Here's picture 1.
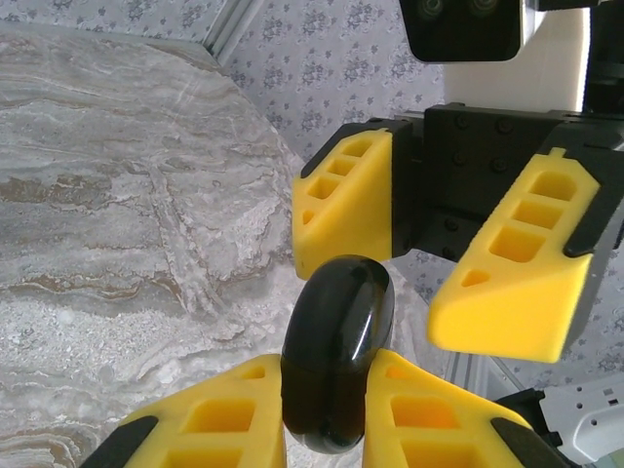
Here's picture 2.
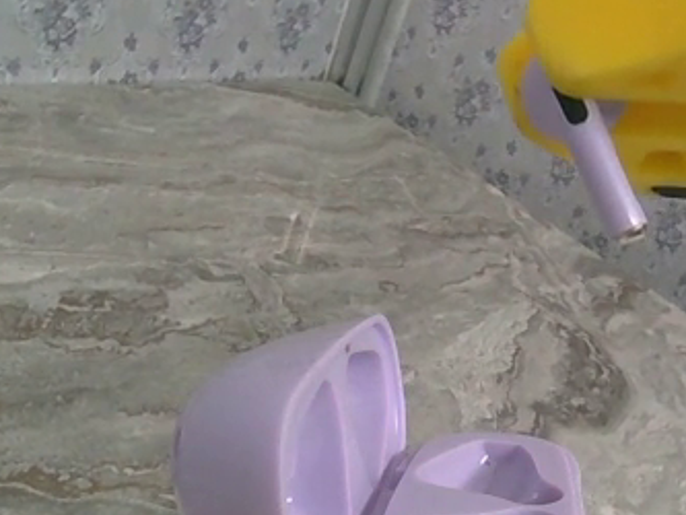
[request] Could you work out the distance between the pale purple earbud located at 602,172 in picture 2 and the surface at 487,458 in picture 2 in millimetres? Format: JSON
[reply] {"result_mm": 43}
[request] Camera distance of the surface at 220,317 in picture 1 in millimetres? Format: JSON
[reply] {"result_mm": 393}
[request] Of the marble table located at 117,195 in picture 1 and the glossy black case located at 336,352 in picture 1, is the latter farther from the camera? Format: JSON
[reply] {"result": false}
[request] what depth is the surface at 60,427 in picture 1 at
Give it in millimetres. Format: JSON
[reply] {"result_mm": 257}
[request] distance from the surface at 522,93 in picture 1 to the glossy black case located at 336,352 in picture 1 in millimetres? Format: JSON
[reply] {"result_mm": 129}
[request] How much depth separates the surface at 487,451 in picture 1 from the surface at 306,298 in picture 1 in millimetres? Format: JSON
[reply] {"result_mm": 31}
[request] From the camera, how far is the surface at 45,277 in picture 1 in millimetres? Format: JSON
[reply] {"result_mm": 305}
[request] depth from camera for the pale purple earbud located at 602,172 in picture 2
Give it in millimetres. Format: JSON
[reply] {"result_mm": 108}
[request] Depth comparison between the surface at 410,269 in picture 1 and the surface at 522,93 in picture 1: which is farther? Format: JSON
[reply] {"result": "surface at 410,269 in picture 1"}
